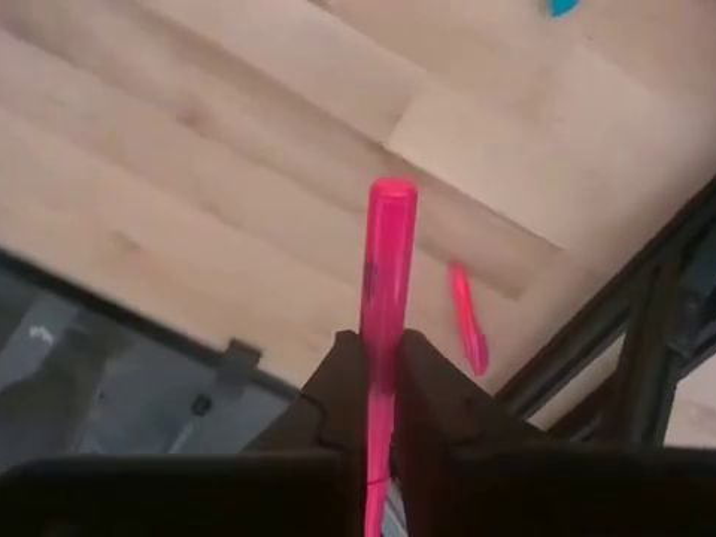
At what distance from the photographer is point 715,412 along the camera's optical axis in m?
0.350

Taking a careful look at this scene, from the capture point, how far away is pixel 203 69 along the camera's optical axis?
0.860 ft

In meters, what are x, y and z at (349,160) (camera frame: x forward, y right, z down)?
(0.283, -0.005, -0.063)

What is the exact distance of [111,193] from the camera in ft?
0.995

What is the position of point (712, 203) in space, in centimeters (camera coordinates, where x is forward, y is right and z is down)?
(26.8, 18.8, -3.5)

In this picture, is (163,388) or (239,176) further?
(163,388)

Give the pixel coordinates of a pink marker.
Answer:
(379, 284)

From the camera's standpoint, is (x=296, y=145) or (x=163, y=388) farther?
(x=163, y=388)

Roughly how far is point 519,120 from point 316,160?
0.114m

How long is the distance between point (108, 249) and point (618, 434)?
32.9 cm

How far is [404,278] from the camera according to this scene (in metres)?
0.099

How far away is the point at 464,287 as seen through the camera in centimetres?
31.5

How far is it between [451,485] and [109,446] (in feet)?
1.479

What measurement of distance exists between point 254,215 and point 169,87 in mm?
88

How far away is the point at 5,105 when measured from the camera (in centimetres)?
27.8

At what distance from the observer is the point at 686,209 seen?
0.922 feet

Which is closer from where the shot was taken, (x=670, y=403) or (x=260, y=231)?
(x=670, y=403)

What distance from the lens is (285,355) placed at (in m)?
0.359
